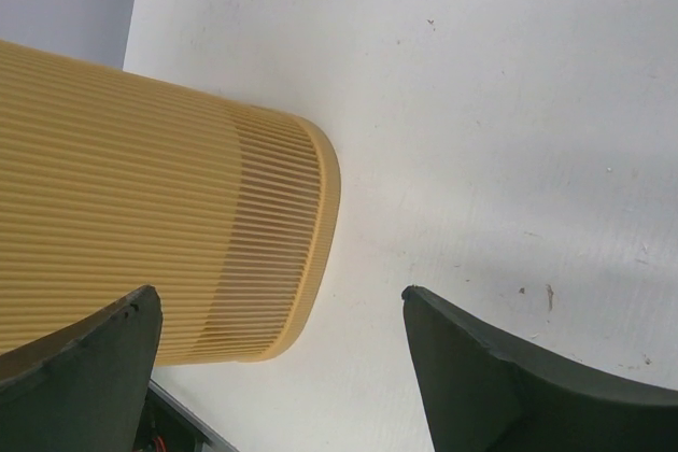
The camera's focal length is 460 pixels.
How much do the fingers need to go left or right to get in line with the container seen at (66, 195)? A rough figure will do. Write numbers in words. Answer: Left by twelve centimetres.
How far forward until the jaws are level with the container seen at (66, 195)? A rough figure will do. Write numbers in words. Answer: Ten centimetres.
